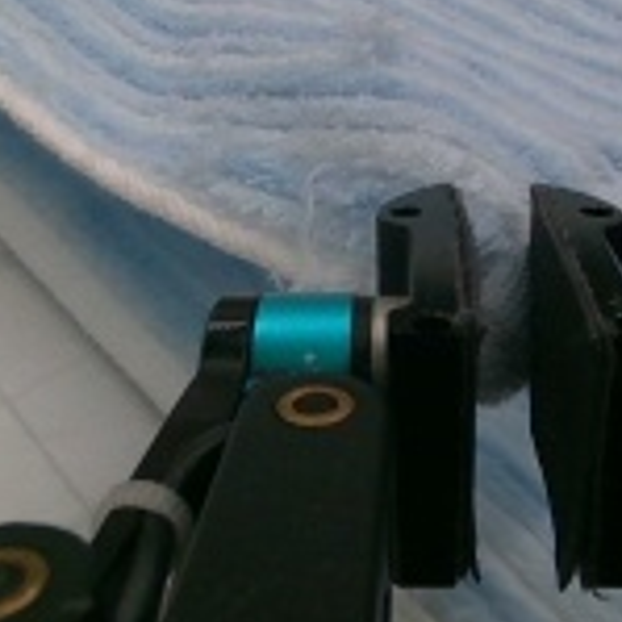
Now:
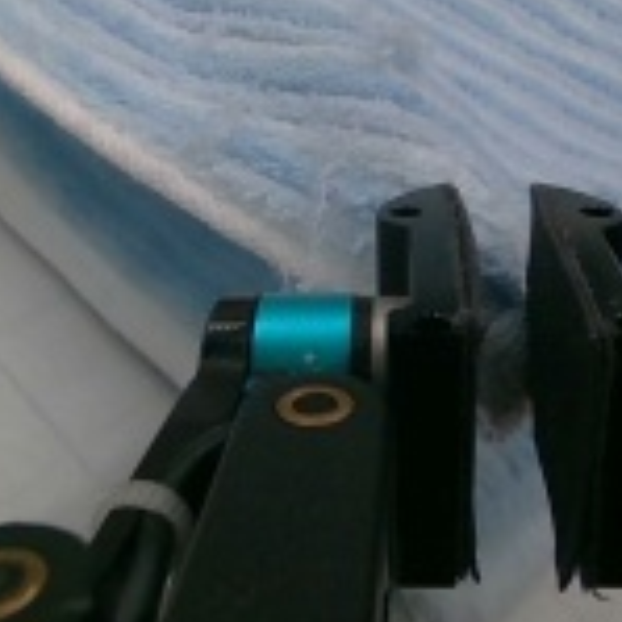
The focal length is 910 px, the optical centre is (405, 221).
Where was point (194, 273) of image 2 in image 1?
hidden
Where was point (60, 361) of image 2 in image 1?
hidden
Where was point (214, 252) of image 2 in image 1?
hidden
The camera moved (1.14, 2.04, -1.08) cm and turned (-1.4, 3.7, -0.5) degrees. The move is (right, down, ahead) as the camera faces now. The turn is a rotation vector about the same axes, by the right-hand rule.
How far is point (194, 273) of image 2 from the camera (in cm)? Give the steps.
Match in image 1: hidden, so can't triangulate
Estimated depth ≈ 14.7 cm
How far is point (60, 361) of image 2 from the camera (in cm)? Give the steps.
Match in image 1: hidden, so can't triangulate
Estimated depth ≈ 14.3 cm
